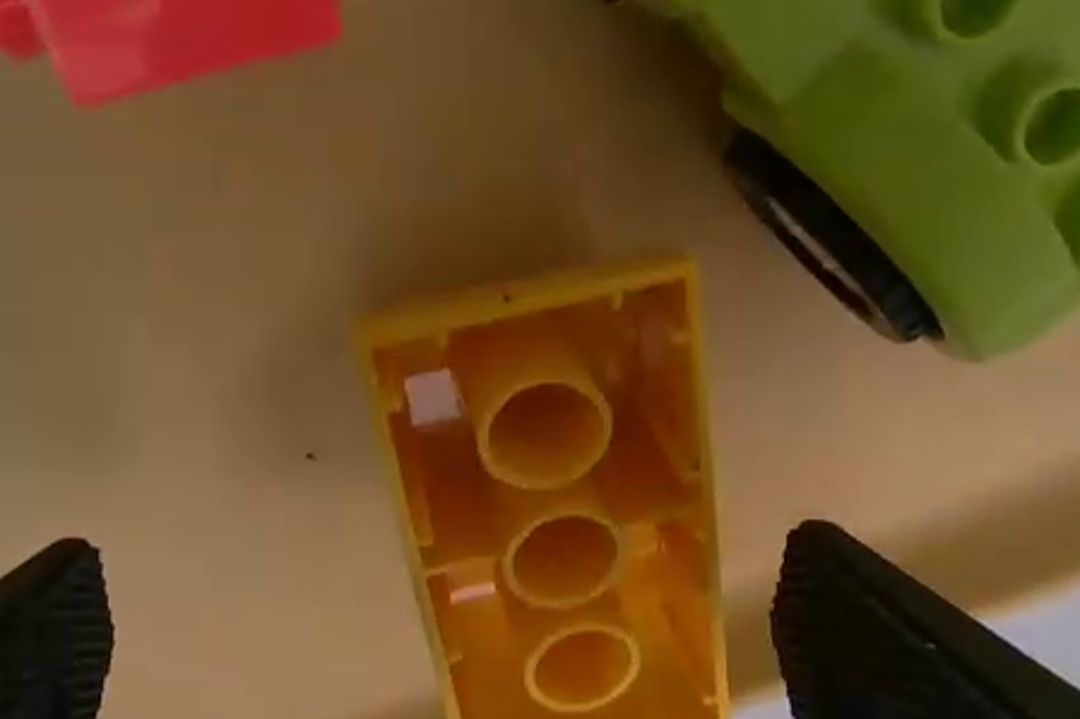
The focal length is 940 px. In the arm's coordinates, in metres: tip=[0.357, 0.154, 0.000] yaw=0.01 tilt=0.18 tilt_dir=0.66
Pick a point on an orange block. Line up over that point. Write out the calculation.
Orange block: pixel (564, 551)
Going straight down, the gripper lands at: (441, 571)
Gap right in the picture ≈ 0.014 m
Gap up in the picture ≈ -0.002 m
Picture right, in the arm's axes = (cos(yaw), sin(yaw)) = (cos(0.01), sin(0.01)) = (1.000, 0.010)
Picture up, in the arm's axes = (-sin(yaw), cos(yaw)) = (-0.010, 1.000)
Move = gap right × picture right + gap up × picture up = 0.014 × (1.000, 0.010) + (-0.002) × (-0.010, 1.000) = (0.014, -0.002) m
Goal = tip + move = (0.357, 0.154) + (0.014, -0.002) = (0.371, 0.152) m
Distance to move = √(0.014² + (-0.002)²) = 0.014 m
Lined up to begin with (within 0.02 m)? 0.014 < 0.02, so yes
